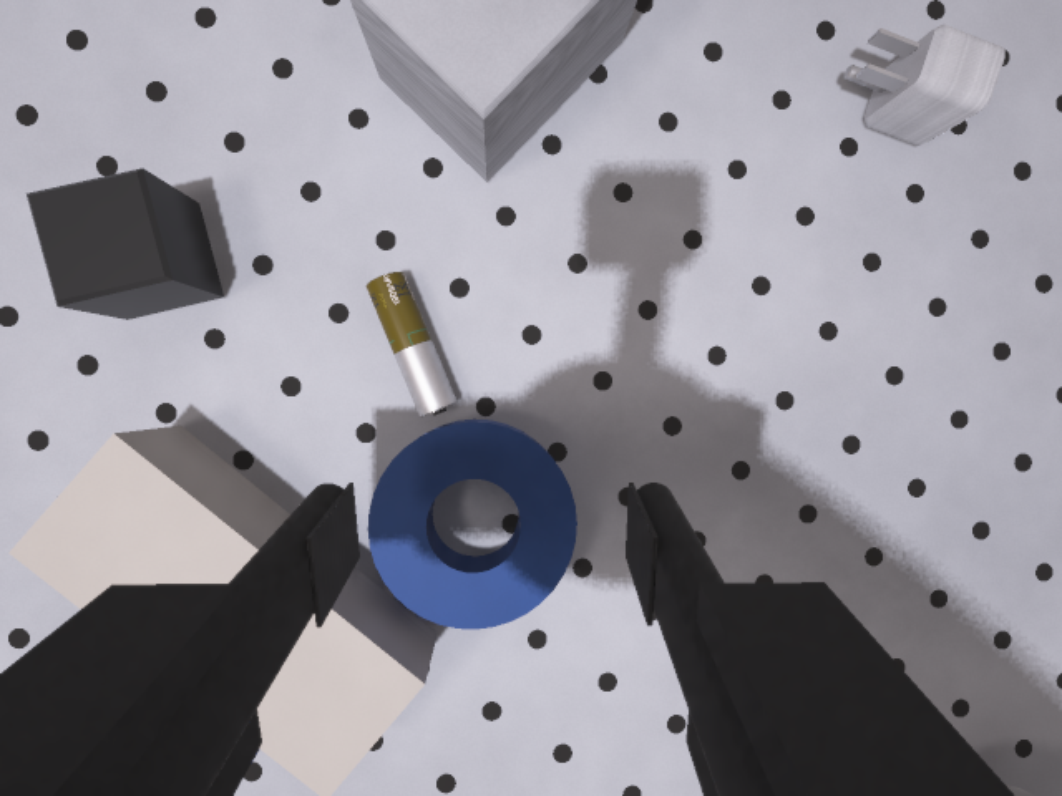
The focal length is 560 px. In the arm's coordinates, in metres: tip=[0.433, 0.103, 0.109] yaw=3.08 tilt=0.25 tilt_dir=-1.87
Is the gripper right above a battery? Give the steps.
Battery: pixel (410, 344)
Where the gripper would land: (493, 482)
Offset right in the image ≈ -0.028 m
Offset up in the image ≈ 0.050 m
Image right, in the arm's axes = (cos(yaw), sin(yaw)) = (cos(3.08), sin(3.08)) = (-0.998, 0.062)
Image up, in the arm's axes = (-sin(yaw), cos(yaw)) = (-0.062, -0.998)
Move = offset right × image right + offset up × image up = -0.028 × (-0.998, 0.062) + 0.050 × (-0.062, -0.998) = (0.025, -0.052) m
New position = tip + move = (0.433, 0.103) + (0.025, -0.052) = (0.458, 0.051) m
Distance to move = √(0.025² + (-0.052)²) = 0.058 m
Lined up (within 0.02 m)? 0.058 ≥ 0.02, so no
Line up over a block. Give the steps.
Block: pixel (206, 536)
Where the gripper would land: (493, 482)
Offset right in the image ≈ -0.086 m
Offset up in the image ≈ -0.009 m
Image right, in the arm's axes = (cos(yaw), sin(yaw)) = (cos(3.08), sin(3.08)) = (-0.998, 0.062)
Image up, in the arm's axes = (-sin(yaw), cos(yaw)) = (-0.062, -0.998)
Move = offset right × image right + offset up × image up = -0.086 × (-0.998, 0.062) + (-0.009) × (-0.062, -0.998) = (0.086, 0.004) m
New position = tip + move = (0.433, 0.103) + (0.086, 0.004) = (0.519, 0.107) m
Distance to move = √(0.086² + 0.004²) = 0.086 m
Lined up to begin with (within 0.02 m)? 0.086 ≥ 0.02, so no
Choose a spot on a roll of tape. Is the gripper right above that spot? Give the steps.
Roll of tape: pixel (455, 574)
Where the gripper would land: (493, 482)
Offset right in the image ≈ -0.013 m
Offset up in the image ≈ -0.028 m
Image right, in the arm's axes = (cos(yaw), sin(yaw)) = (cos(3.08), sin(3.08)) = (-0.998, 0.062)
Image up, in the arm's axes = (-sin(yaw), cos(yaw)) = (-0.062, -0.998)
Move = offset right × image right + offset up × image up = -0.013 × (-0.998, 0.062) + (-0.028) × (-0.062, -0.998) = (0.015, 0.027) m
New position = tip + move = (0.433, 0.103) + (0.015, 0.027) = (0.448, 0.130) m
Distance to move = √(0.015² + 0.027²) = 0.031 m
Lined up (within 0.02 m)? 0.031 ≥ 0.02, so no
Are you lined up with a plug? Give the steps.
Plug: pixel (928, 82)
Where the gripper would land: (493, 482)
Offset right in the image ≈ 0.143 m
Offset up in the image ≈ 0.135 m
Image right, in the arm's axes = (cos(yaw), sin(yaw)) = (cos(3.08), sin(3.08)) = (-0.998, 0.062)
Image up, in the arm's axes = (-sin(yaw), cos(yaw)) = (-0.062, -0.998)
Move = offset right × image right + offset up × image up = 0.143 × (-0.998, 0.062) + 0.135 × (-0.062, -0.998) = (-0.151, -0.126) m
New position = tip + move = (0.433, 0.103) + (-0.151, -0.126) = (0.282, -0.023) m
Distance to move = √((-0.151)² + (-0.126)²) = 0.197 m
Lined up (within 0.02 m)? 0.197 ≥ 0.02, so no
